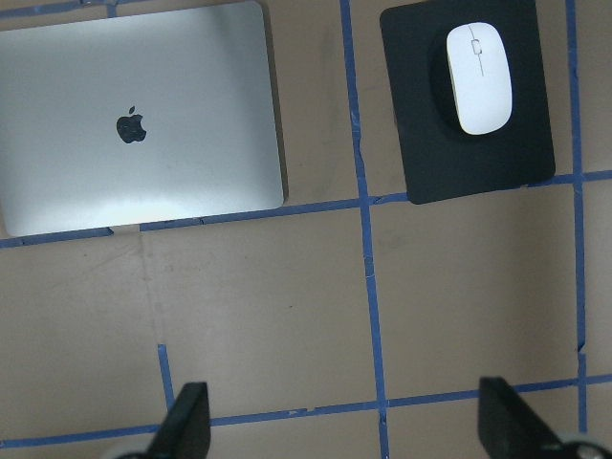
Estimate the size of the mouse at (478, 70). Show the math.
True size ≈ 11.3 cm
Edges: (470, 23), (490, 132)
Size in the image = √((490 − 470)² + (132 − 23)²) = 111 px
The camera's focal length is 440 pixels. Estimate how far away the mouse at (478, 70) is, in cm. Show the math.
Depth = focal length × true size ÷ size in the image = 440 × 11.3 ÷ 111 = 44.8 cm
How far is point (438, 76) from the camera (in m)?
0.475
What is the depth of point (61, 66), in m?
0.463
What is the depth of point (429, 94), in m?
0.477
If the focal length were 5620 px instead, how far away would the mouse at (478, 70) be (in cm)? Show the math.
Depth = focal length × true size ÷ size in the image = 5620 × 11.3 ÷ 111 = 572.1 cm
